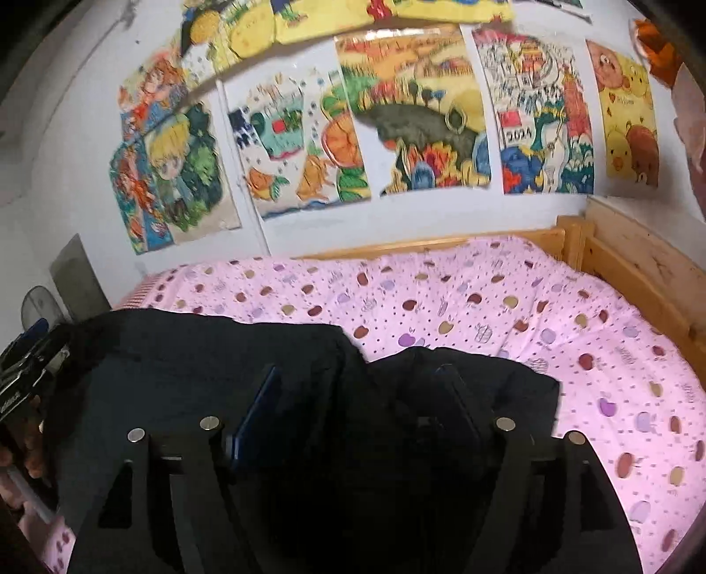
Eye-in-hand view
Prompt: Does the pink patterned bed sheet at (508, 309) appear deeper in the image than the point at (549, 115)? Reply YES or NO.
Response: NO

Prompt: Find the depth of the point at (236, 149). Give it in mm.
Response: 502 millimeters

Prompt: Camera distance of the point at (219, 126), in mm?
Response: 474 millimeters

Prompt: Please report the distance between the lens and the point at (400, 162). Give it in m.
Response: 0.485 meters

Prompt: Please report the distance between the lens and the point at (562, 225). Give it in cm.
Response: 43.3 centimeters

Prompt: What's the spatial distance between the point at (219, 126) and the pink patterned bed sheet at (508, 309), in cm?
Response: 65.7 centimeters

